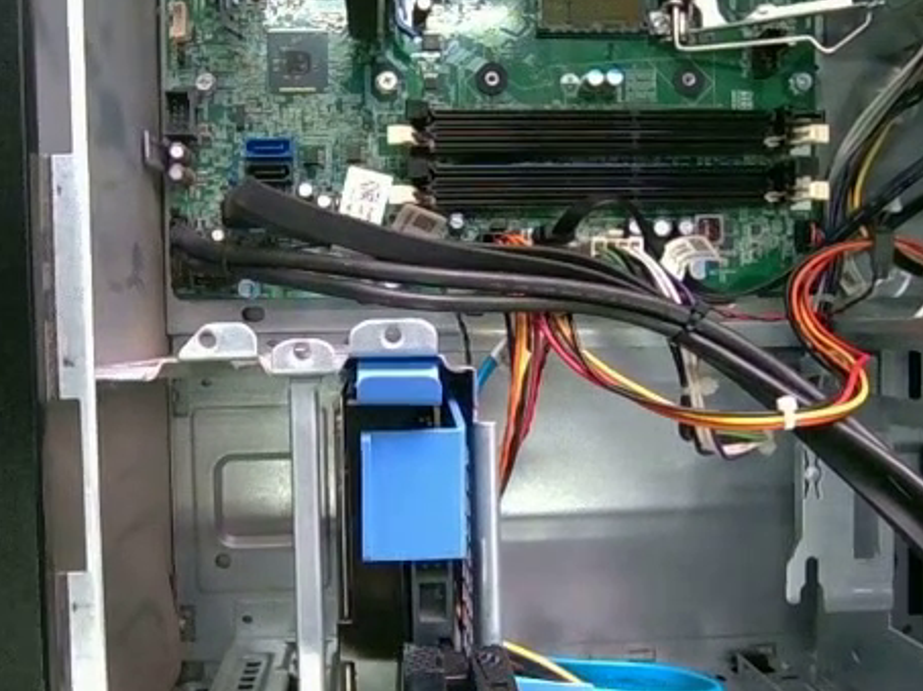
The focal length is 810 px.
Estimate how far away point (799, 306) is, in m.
0.273
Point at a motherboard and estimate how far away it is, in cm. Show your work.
Position in the image: (424, 47)
Opposite edges: (164, 76), (816, 76)
Apparent span = 816 − 164 = 652 px
Physical span ≈ 24.2 cm
Depth = focal length × physical span ÷ apparent span = 810 × 24.2 ÷ 652 = 30.1 cm
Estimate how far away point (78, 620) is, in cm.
14.8
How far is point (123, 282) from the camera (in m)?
0.248
